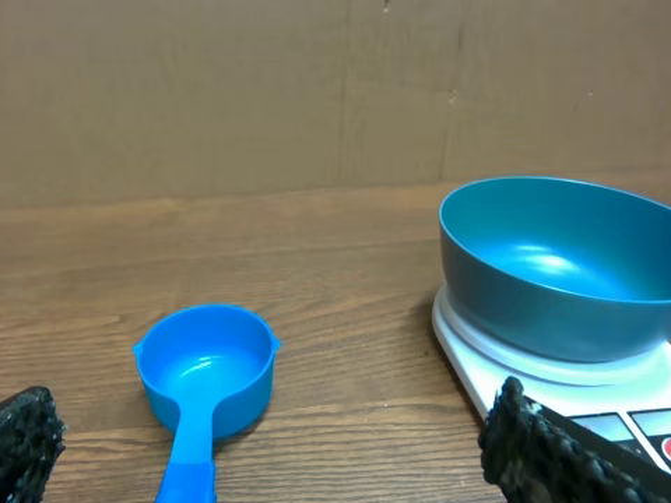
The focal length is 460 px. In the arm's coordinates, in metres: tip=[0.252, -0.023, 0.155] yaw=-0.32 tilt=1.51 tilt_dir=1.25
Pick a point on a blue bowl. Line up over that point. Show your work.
Blue bowl: pixel (585, 271)
Going straight down, the gripper lands: below the picture
Error right in the picture ≈ 0.240 m
Error up in the picture ≈ 0.235 m
Picture right, in the arm's axes = (cos(yaw), sin(yaw)) = (cos(-0.32), sin(-0.32)) = (0.949, -0.315)
Picture up, in the arm's axes = (-sin(yaw), cos(yaw)) = (0.315, 0.949)
Move = error right · picture right + error up · picture up = 0.240 · (0.949, -0.315) + 0.235 · (0.315, 0.949) = (0.302, 0.147) m
Goal = tip + move = (0.252, -0.023) + (0.302, 0.147) = (0.554, 0.124) m
Distance to move = √(0.302² + 0.147²) = 0.336 m
Lined up already (within 0.02 m)? 0.336 ≥ 0.02, so no
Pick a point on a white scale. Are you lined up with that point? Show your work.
White scale: pixel (645, 398)
Going straight down, the gripper lands: below the picture
Error right in the picture ≈ 0.226 m
Error up in the picture ≈ 0.131 m
Picture right, in the arm's axes = (cos(yaw), sin(yaw)) = (cos(-0.32), sin(-0.32)) = (0.949, -0.315)
Picture up, in the arm's axes = (-sin(yaw), cos(yaw)) = (0.315, 0.949)
Move = error right · picture right + error up · picture up = 0.226 · (0.949, -0.315) + 0.131 · (0.315, 0.949) = (0.256, 0.053) m
Goal = tip + move = (0.252, -0.023) + (0.256, 0.053) = (0.508, 0.030) m
Distance to move = √(0.256² + 0.053²) = 0.261 m
Lined up (within 0.02 m)? 0.261 ≥ 0.02, so no
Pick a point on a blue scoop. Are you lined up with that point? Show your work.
Blue scoop: pixel (206, 350)
Going straight down, the gripper lands: below the picture
Error right in the picture ≈ -0.054 m
Error up in the picture ≈ 0.185 m
Picture right, in the arm's axes = (cos(yaw), sin(yaw)) = (cos(-0.32), sin(-0.32)) = (0.949, -0.315)
Picture up, in the arm's axes = (-sin(yaw), cos(yaw)) = (0.315, 0.949)
Move = error right · picture right + error up · picture up = -0.054 · (0.949, -0.315) + 0.185 · (0.315, 0.949) = (0.007, 0.193) m
Goal = tip + move = (0.252, -0.023) + (0.007, 0.193) = (0.259, 0.170) m
Distance to move = √(0.007² + 0.193²) = 0.193 m
Lined up (within 0.02 m)? 0.193 ≥ 0.02, so no
